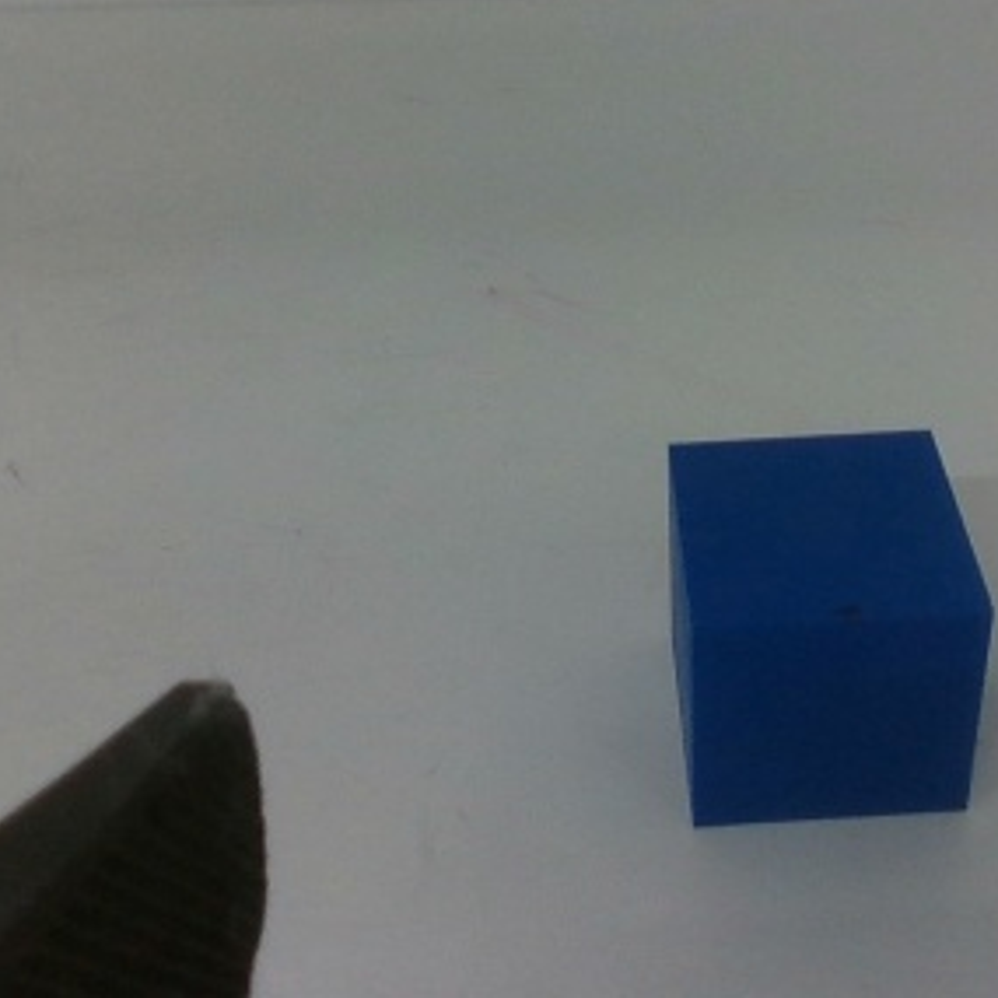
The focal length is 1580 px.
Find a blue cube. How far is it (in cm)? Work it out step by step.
Location: (835, 614)
Edge pixels: (823, 439), (842, 814)
Span in the image = sqrt((842 - 823)**2 + (814 - 439)**2) = 375 px
Physical span ~ 6.8 cm
Distance from the camera = focal length * physical span / span in the image = 1580 * 6.8 / 375 = 28.7 cm
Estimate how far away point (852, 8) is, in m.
0.61
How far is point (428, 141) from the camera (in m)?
0.52
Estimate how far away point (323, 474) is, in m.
0.37
